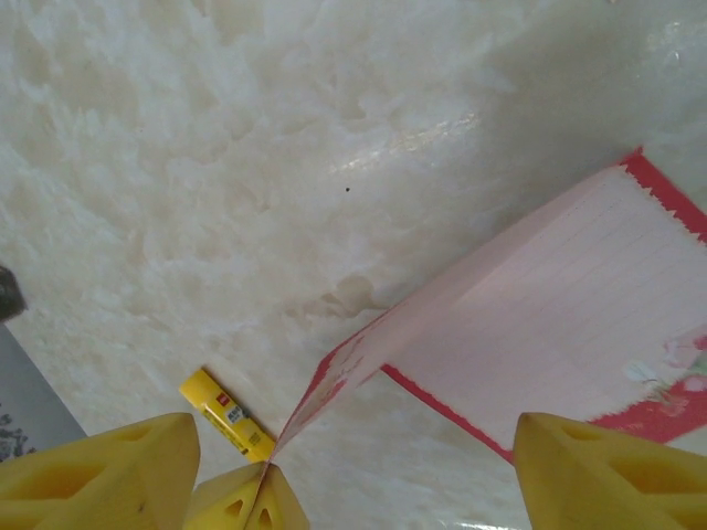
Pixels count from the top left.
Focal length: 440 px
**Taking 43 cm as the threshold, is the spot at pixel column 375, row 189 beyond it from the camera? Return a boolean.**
false

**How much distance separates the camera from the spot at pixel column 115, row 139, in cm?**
Maybe 29.9 cm.

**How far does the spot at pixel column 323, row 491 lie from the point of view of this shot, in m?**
0.388 m or so.

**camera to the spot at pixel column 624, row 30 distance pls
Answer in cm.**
15.6 cm from the camera.

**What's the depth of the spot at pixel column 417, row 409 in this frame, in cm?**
Around 28.9 cm.

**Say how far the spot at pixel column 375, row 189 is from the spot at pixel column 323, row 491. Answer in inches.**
About 11.5 in, straight-line.

